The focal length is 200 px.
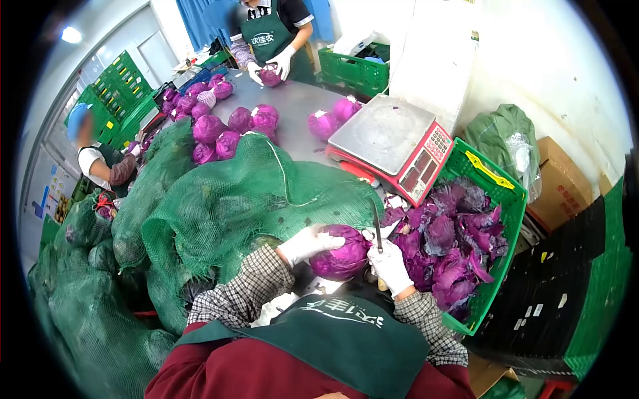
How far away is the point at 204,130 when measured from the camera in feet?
2.031

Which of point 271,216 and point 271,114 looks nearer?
point 271,216

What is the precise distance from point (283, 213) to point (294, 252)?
0.235 meters

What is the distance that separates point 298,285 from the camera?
19.91 inches

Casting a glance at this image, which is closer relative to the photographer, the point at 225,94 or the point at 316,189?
the point at 316,189

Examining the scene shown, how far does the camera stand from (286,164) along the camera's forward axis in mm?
537

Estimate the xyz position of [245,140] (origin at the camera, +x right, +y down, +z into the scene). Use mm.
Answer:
(-202, -151, 465)

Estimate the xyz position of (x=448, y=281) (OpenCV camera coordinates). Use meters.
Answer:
(0.355, 0.235, 0.486)

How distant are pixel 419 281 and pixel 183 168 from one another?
0.817 metres

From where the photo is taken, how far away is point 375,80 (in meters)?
1.156

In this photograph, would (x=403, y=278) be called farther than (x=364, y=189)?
No

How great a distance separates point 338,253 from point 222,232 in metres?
0.281

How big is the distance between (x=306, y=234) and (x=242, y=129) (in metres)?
0.575

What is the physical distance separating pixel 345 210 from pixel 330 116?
0.316 m

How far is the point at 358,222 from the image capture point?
0.529m

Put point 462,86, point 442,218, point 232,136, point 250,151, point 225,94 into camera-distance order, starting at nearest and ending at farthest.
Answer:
point 250,151 < point 442,218 < point 232,136 < point 462,86 < point 225,94

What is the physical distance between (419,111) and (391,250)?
459mm

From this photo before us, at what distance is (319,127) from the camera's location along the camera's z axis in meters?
0.634

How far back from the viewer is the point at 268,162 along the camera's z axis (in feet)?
1.643

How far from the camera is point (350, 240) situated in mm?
401

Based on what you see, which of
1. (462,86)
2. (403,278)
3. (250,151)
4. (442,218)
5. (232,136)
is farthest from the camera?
(462,86)

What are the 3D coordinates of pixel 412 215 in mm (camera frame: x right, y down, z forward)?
(239, 41, 533)

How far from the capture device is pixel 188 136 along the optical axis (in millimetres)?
766
